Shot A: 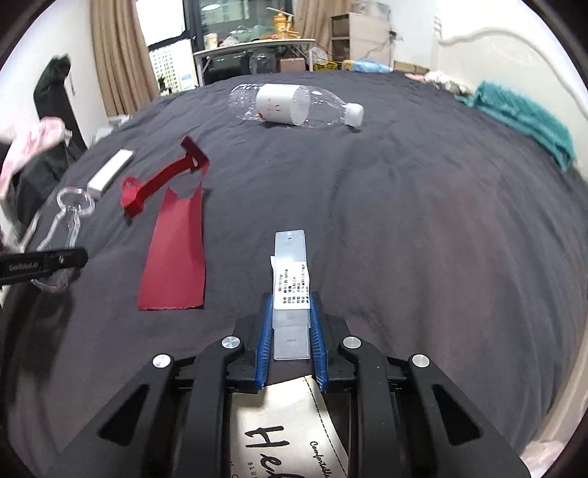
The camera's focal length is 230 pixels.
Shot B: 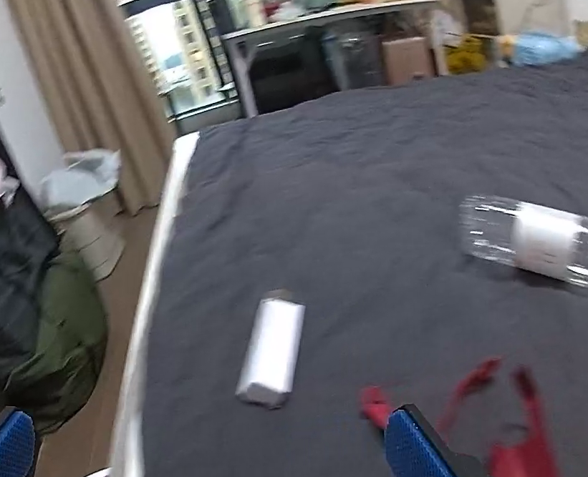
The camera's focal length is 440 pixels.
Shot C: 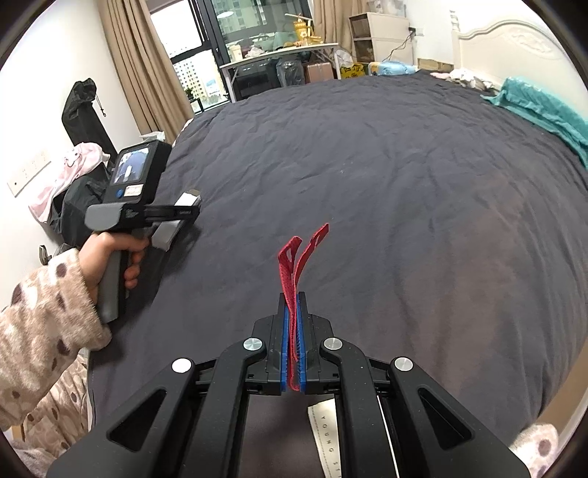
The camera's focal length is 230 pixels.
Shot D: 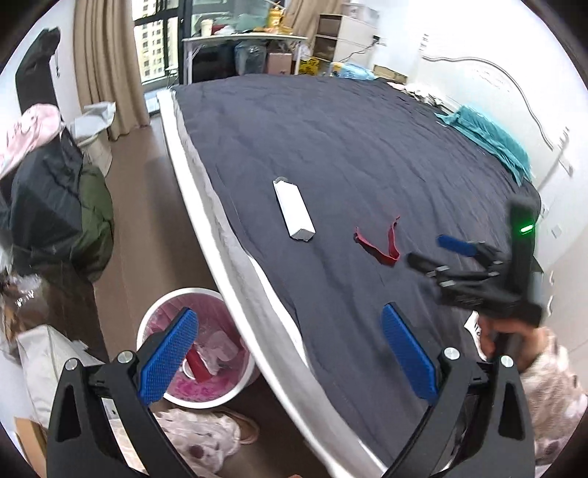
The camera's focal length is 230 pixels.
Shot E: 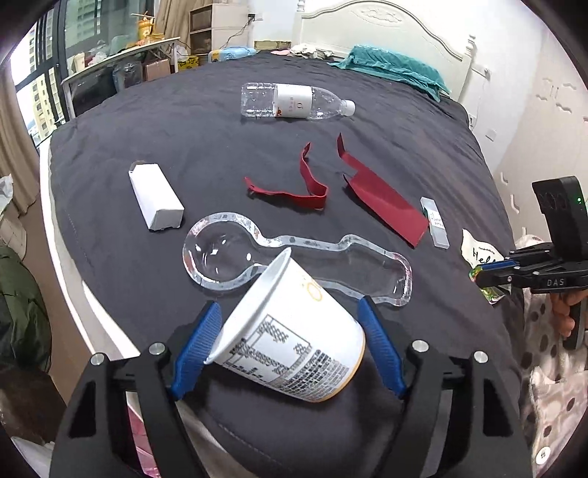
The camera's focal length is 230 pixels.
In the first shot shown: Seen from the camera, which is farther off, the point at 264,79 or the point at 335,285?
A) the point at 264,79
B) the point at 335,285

A

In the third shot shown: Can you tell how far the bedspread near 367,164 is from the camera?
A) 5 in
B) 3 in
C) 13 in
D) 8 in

C

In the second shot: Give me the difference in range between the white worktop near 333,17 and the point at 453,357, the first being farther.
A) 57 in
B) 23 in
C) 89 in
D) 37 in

A

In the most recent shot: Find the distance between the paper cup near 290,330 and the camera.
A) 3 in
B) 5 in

A

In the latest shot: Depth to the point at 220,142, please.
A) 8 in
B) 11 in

B

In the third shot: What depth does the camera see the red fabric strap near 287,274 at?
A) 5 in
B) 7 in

A

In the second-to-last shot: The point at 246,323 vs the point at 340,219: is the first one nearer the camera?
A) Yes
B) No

A

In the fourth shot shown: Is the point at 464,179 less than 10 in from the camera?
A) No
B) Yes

A

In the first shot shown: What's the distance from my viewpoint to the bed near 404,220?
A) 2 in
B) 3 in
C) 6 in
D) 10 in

C

